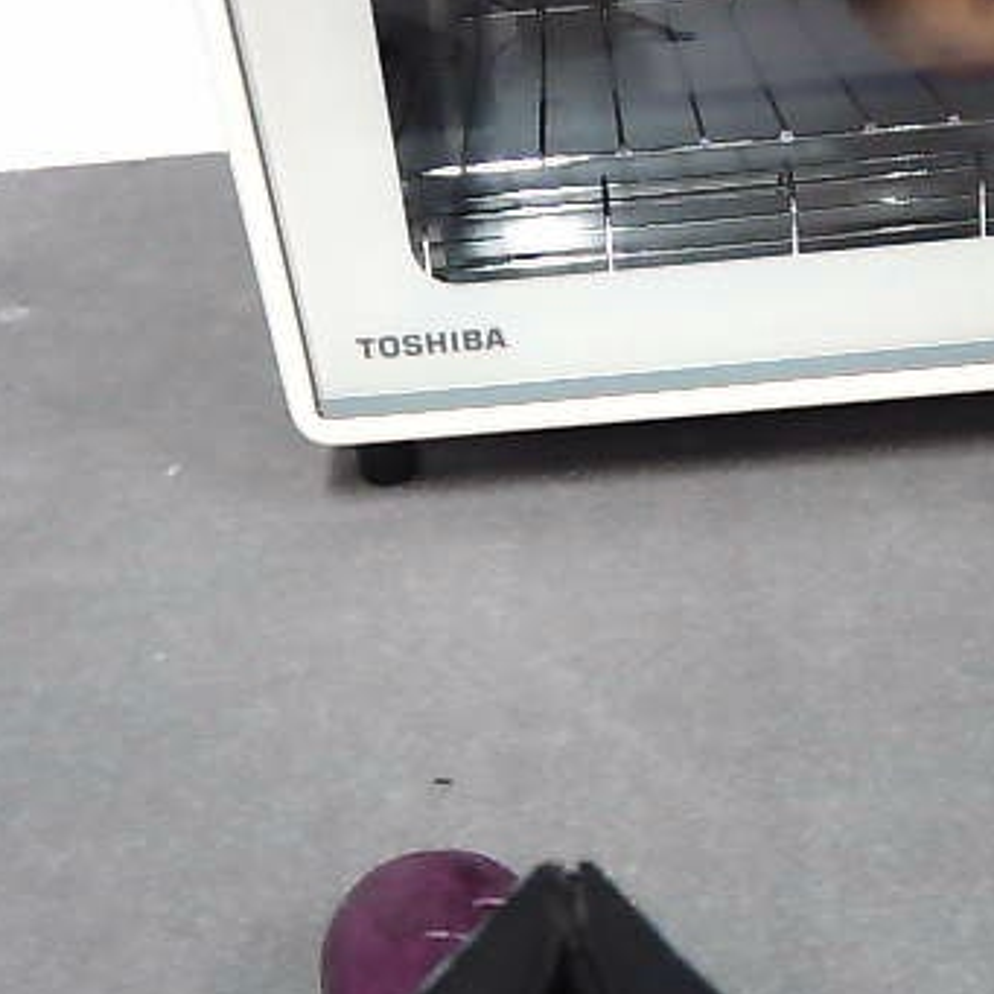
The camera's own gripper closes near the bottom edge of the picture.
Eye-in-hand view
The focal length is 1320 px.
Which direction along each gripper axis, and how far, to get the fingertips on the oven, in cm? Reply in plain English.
0.1cm to the left, 6.3cm up and 25.9cm forward in the gripper frame.

